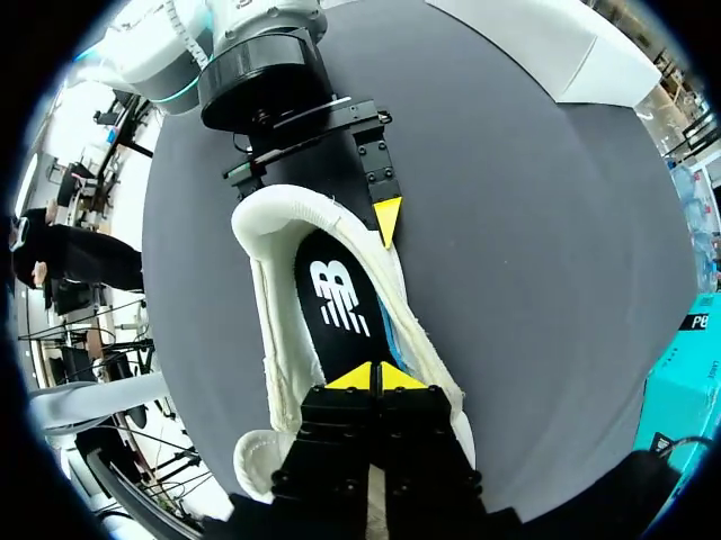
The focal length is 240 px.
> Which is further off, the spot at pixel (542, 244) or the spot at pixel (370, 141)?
The spot at pixel (542, 244).
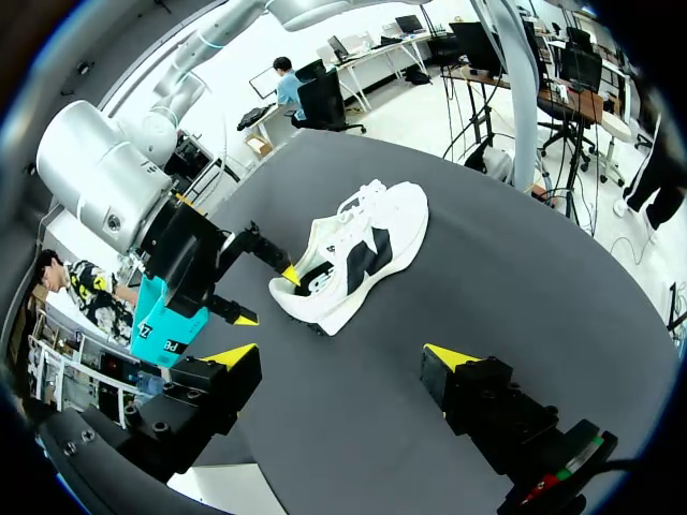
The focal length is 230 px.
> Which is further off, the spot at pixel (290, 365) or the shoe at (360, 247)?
The spot at pixel (290, 365).
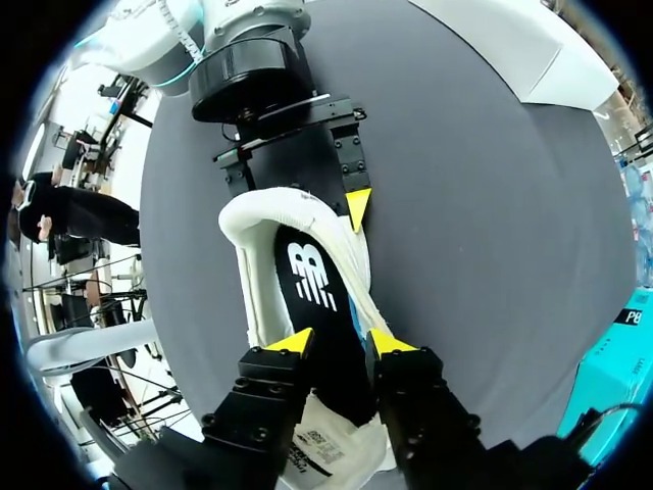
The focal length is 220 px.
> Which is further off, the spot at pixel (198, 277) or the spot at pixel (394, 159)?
The spot at pixel (198, 277).
